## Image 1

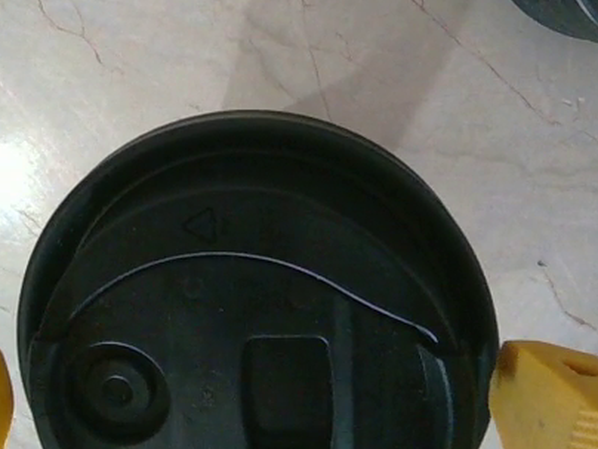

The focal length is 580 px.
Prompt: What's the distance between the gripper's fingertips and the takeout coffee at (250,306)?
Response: 1.4 cm

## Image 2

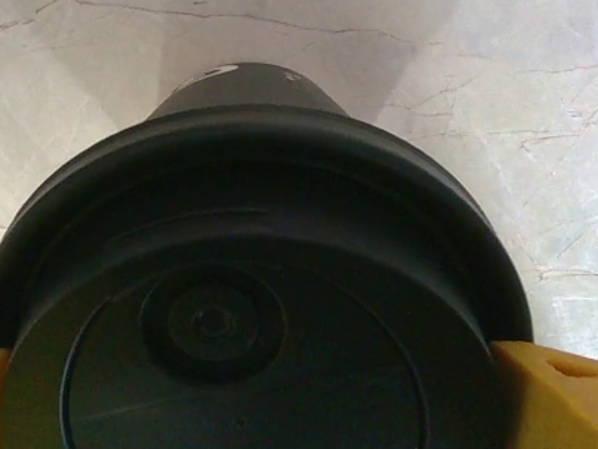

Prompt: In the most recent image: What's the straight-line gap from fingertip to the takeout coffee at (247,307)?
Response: 2.3 cm

